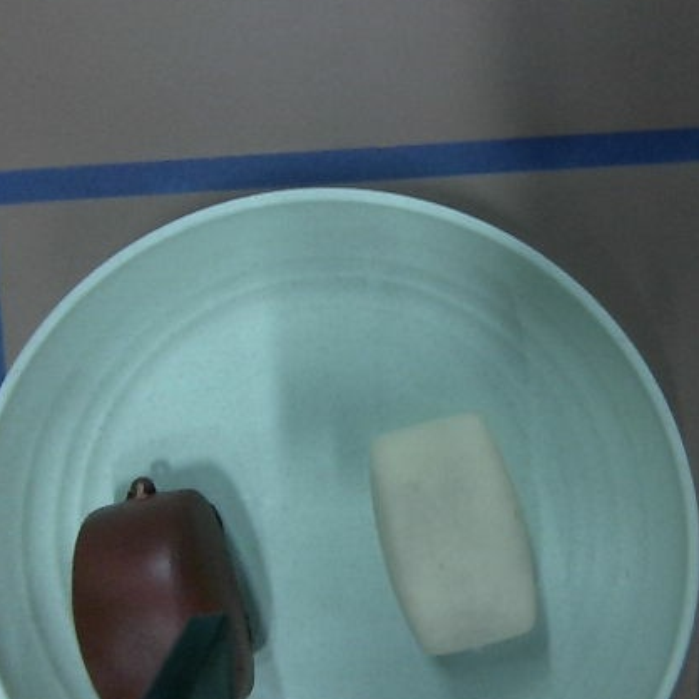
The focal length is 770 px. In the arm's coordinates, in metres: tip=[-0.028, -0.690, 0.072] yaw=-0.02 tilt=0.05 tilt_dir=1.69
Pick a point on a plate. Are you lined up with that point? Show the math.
Plate: at (231, 362)
Spot straight below the gripper: (446, 541)
Offset right in the image ~ -0.062 m
Offset up in the image ~ 0.052 m
Image right, in the arm's axes = (cos(yaw), sin(yaw)) = (cos(-0.02), sin(-0.02)) = (1.000, -0.020)
Image up, in the arm's axes = (-sin(yaw), cos(yaw)) = (0.020, 1.000)
Move = offset right * image right + offset up * image up = -0.062 * (1.000, -0.020) + 0.052 * (0.020, 1.000) = (-0.061, 0.053) m
New position = tip + move = (-0.028, -0.690) + (-0.061, 0.053) = (-0.089, -0.637) m
Length of the move = sqrt((-0.061)**2 + 0.053**2) = 0.081 m
Lined up (within 0.02 m)? 0.081 >= 0.02, so no
